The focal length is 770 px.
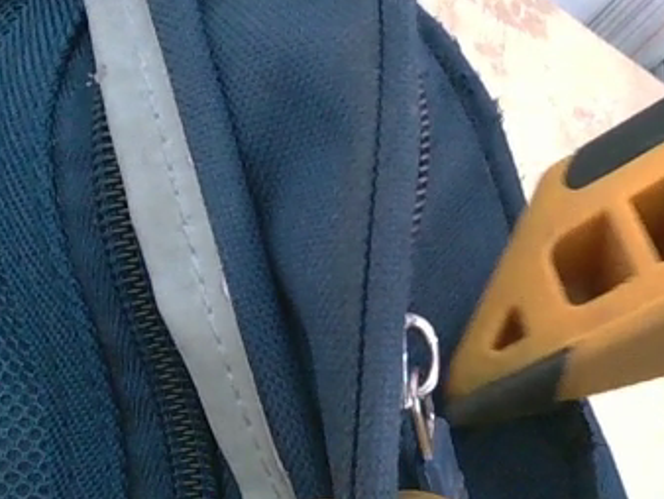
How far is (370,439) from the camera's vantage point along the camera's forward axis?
0.259ft

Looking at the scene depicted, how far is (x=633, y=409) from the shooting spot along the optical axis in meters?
0.370

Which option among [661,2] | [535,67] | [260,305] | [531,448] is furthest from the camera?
[661,2]

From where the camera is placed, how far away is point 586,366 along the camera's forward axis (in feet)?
0.354

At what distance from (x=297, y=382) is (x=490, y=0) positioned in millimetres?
454

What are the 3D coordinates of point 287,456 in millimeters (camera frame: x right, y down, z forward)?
(-6, 28, 102)

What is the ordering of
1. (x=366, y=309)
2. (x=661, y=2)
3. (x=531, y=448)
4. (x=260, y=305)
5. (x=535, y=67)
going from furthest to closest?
(x=661, y=2) > (x=535, y=67) > (x=531, y=448) > (x=260, y=305) > (x=366, y=309)

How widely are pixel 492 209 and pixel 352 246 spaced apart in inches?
2.05

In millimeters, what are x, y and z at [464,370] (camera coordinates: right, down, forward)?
(20, 18, 114)

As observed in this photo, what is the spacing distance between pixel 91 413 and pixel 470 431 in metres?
0.060

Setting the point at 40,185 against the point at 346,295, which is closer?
the point at 346,295

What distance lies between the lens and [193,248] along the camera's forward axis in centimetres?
10.8

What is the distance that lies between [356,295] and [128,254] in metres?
0.046

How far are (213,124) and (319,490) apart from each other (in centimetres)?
5.3

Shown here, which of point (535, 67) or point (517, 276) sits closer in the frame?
point (517, 276)

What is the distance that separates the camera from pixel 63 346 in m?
0.120

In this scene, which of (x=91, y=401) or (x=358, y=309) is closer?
(x=358, y=309)

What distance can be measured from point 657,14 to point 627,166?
1.883 feet

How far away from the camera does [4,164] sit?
0.125 m

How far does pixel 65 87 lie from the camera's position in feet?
0.403

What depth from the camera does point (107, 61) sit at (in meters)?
0.115

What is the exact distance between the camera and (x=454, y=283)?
0.403ft

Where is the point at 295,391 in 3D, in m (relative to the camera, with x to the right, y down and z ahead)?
(-0.005, 0.019, 0.103)
